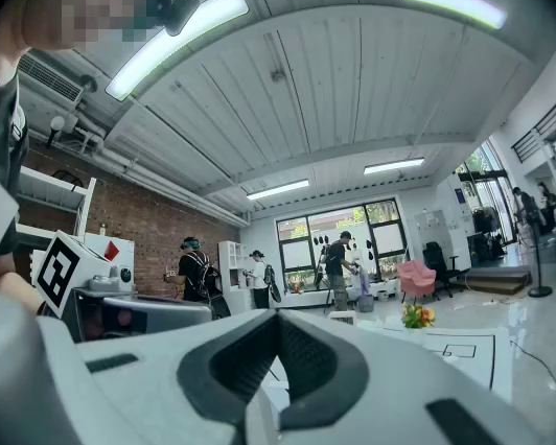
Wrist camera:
Q1. Is the spot at pixel (369, 272) or is the spot at pixel (178, 197) the farther one from the camera?
A. the spot at pixel (178, 197)
B. the spot at pixel (369, 272)
A1. B

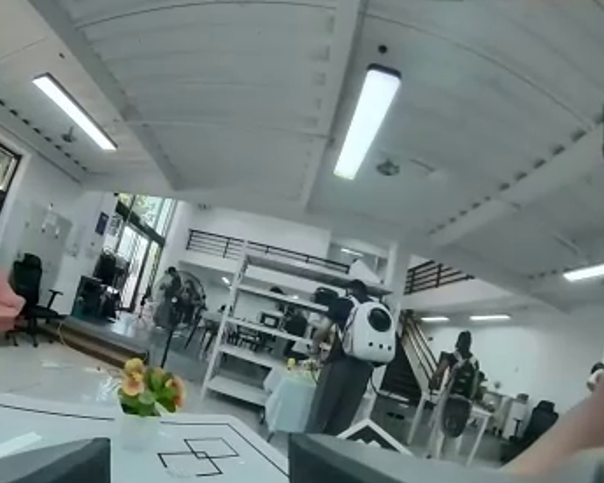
Q2. Is the spot at pixel (95, 123) or is the spot at pixel (378, 188) the farther one from the camera?
A. the spot at pixel (378, 188)
B. the spot at pixel (95, 123)
A2. A

